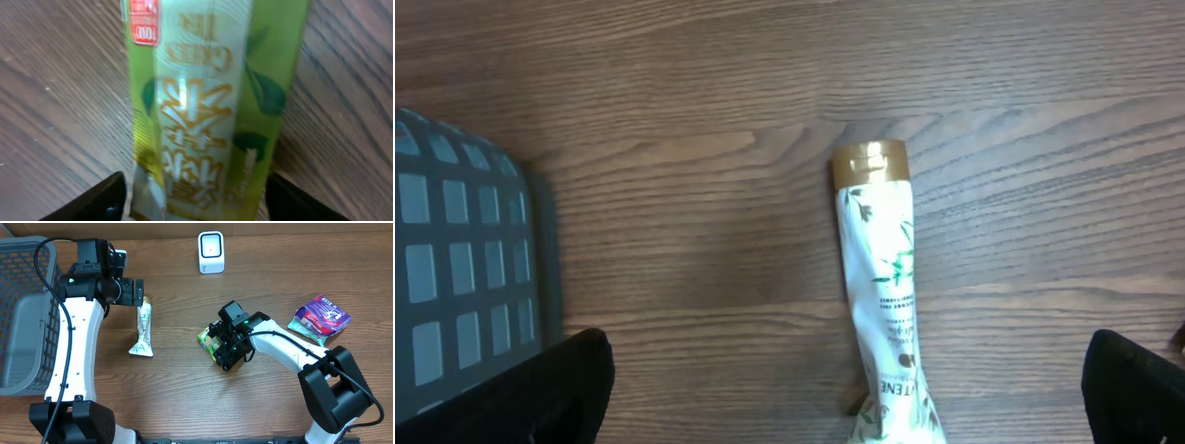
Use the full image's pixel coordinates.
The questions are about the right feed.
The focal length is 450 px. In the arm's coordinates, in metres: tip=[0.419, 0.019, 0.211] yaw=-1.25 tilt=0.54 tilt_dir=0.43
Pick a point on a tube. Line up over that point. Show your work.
Tube: at (878, 291)
Where the gripper would land: (856, 277)
Gap right in the picture ≈ 0.013 m
Gap up in the picture ≈ -0.006 m
Picture right, in the arm's axes = (cos(yaw), sin(yaw)) = (cos(-1.25), sin(-1.25)) = (0.315, -0.949)
Picture up, in the arm's axes = (-sin(yaw), cos(yaw)) = (0.949, 0.315)
Move = gap right · picture right + gap up · picture up = 0.013 · (0.315, -0.949) + (-0.006) · (0.949, 0.315) = (-0.002, -0.014) m
Target = tip + move = (0.419, 0.019) + (-0.002, -0.014) = (0.417, 0.005) m
Distance to move = √((-0.002)² + (-0.014)²) = 0.014 m
Lined up already (within 0.02 m)? 0.014 < 0.02, so yes
